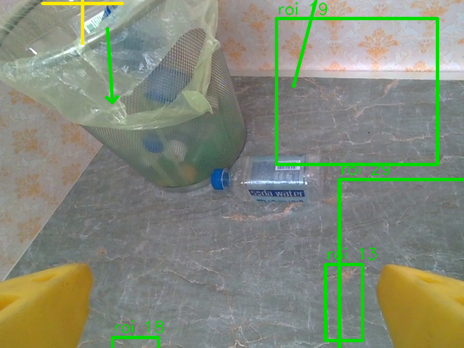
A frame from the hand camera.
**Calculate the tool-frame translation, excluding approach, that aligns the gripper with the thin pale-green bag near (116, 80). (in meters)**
Adjust 0.108 m to the left and 0.035 m up.

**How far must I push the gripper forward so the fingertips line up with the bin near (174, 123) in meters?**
I'd say 0.260 m.

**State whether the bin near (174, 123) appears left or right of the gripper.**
For the bin near (174, 123), it's left.

